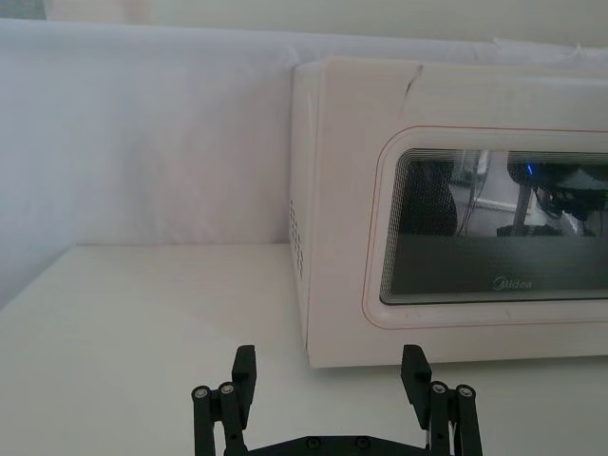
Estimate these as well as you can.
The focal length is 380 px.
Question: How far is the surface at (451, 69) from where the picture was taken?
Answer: 23.3 cm

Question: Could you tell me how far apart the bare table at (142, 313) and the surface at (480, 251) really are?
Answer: 34.2 cm

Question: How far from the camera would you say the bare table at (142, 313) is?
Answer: 40.6 cm

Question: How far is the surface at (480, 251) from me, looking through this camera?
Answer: 29.9 cm

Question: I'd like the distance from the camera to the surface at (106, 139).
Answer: 49.7 cm

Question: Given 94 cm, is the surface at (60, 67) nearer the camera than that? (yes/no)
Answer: Yes

